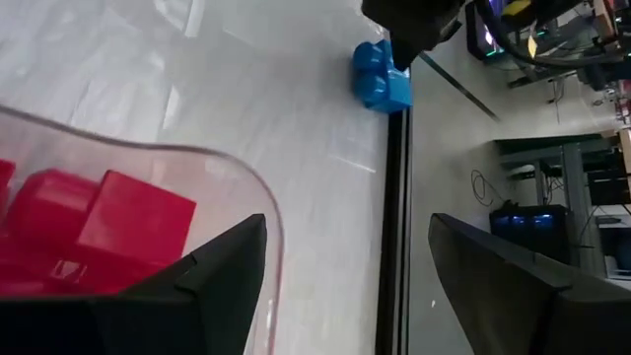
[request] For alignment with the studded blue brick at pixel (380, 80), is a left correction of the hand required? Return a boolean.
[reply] False
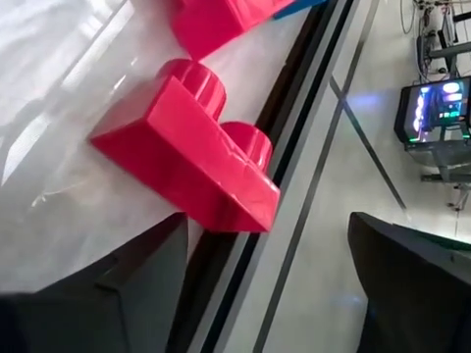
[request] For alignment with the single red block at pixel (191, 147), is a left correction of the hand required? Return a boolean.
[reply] True
